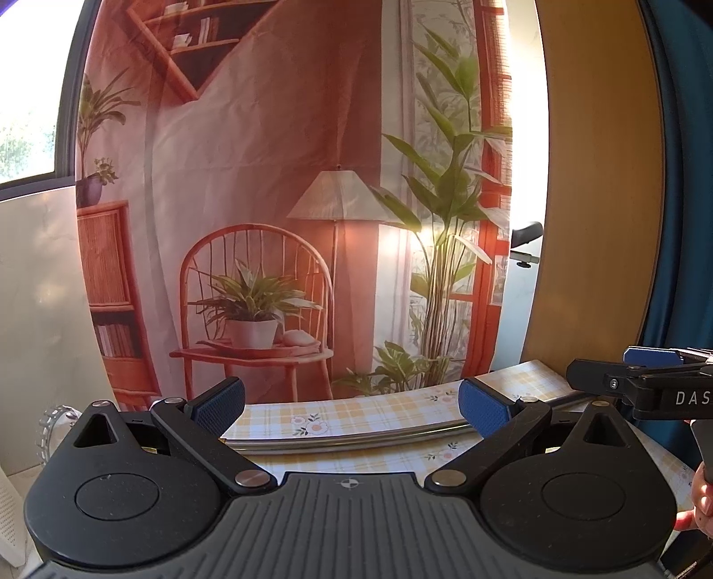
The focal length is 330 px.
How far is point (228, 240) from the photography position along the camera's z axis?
779 mm

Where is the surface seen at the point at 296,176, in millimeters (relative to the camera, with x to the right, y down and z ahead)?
(-128, -296, 748)

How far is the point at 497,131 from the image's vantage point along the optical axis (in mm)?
764

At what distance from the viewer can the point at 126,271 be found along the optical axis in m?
0.756

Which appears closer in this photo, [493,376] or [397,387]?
[493,376]

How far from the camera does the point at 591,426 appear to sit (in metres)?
0.071

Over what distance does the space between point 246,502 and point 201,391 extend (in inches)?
38.49

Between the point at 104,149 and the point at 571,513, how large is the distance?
3.357 feet

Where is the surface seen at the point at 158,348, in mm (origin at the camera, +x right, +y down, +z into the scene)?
(-547, 137, 838)

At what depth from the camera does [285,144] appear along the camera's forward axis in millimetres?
720

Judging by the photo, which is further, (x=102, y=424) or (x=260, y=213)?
(x=260, y=213)

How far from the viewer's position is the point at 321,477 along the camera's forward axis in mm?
61

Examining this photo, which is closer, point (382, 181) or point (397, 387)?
point (382, 181)

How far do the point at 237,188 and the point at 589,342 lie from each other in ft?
3.111

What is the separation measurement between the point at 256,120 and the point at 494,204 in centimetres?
65.4

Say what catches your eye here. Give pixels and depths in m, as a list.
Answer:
- metal rail [356,439]: 0.495 m
- yellow checked floral cloth [356,414]: 0.600 m
- wooden panel [588,201]: 0.605 m

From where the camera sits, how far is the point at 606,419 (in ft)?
0.235

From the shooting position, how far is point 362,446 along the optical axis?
1.624ft
